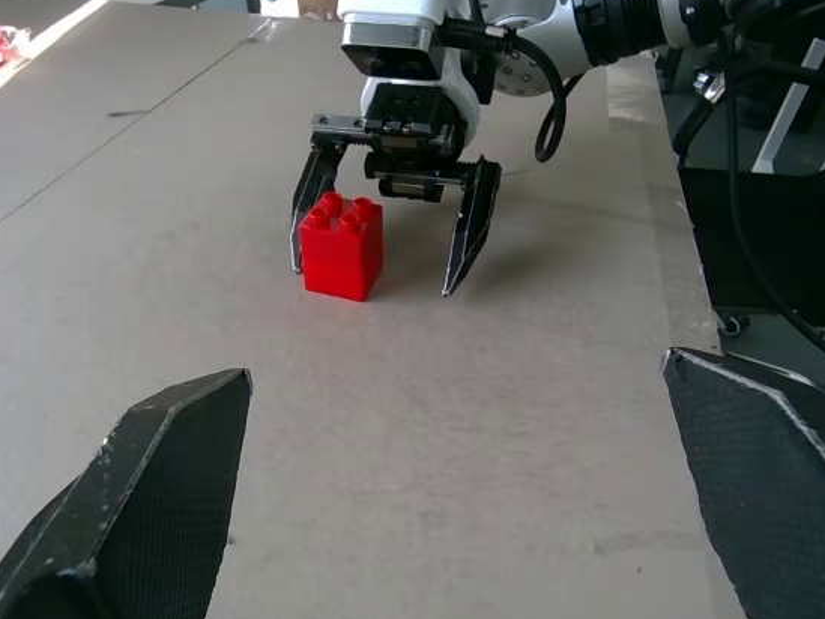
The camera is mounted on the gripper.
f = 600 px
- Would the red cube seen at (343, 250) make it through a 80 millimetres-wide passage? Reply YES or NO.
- YES
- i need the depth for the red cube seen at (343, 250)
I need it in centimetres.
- 27.2 centimetres
